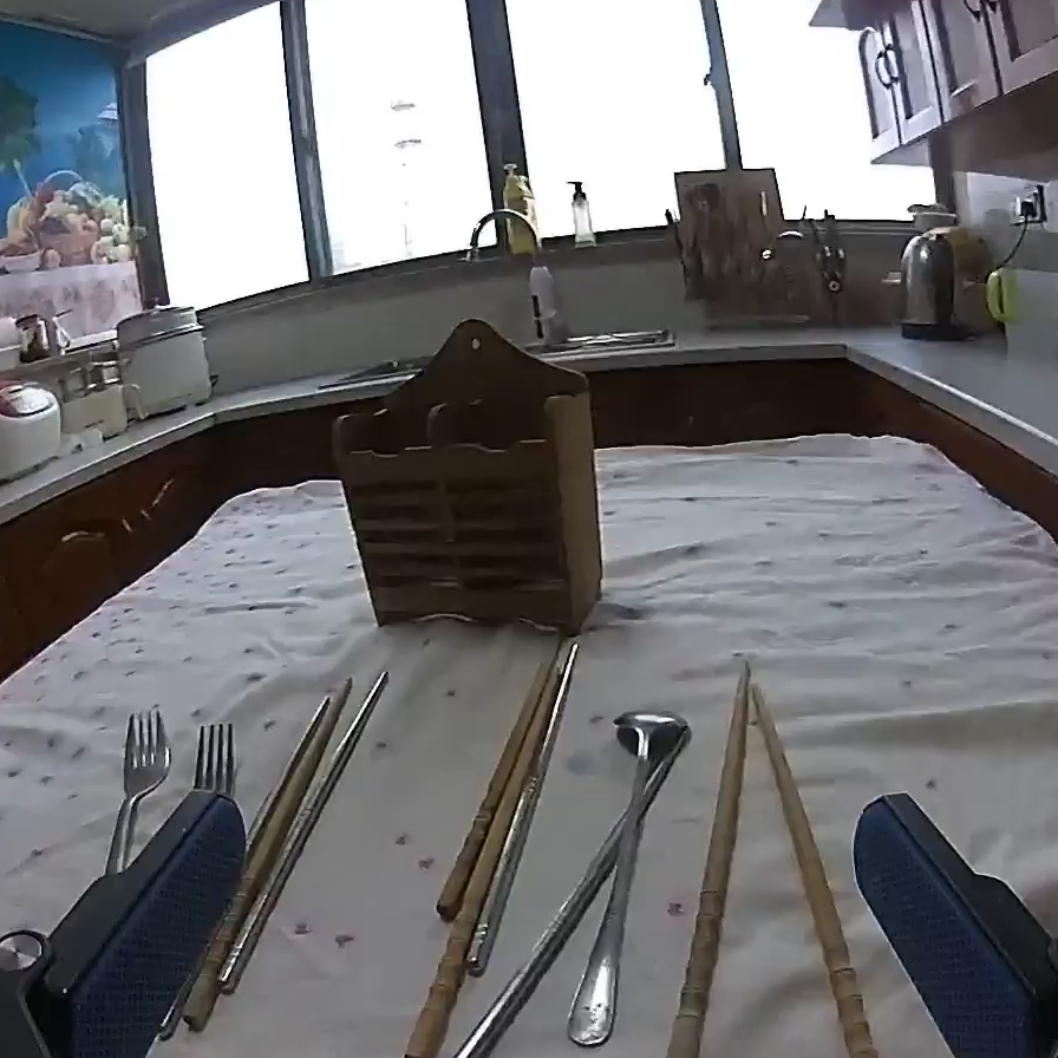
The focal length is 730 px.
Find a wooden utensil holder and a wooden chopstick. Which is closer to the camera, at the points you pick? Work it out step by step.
Wooden utensil holder: pixel (470, 481), depth: about 41.5 cm
Wooden chopstick: pixel (686, 1034), depth: about 17.7 cm
Comparison: 17.7 < 41.5
Answer: wooden chopstick
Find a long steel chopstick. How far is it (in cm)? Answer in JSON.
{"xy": [496, 1018], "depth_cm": 19.4}
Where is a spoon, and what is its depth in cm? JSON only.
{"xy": [653, 736], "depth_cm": 31.8}
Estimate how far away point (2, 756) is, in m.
0.355
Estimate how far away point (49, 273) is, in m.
1.678
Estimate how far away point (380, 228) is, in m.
2.048
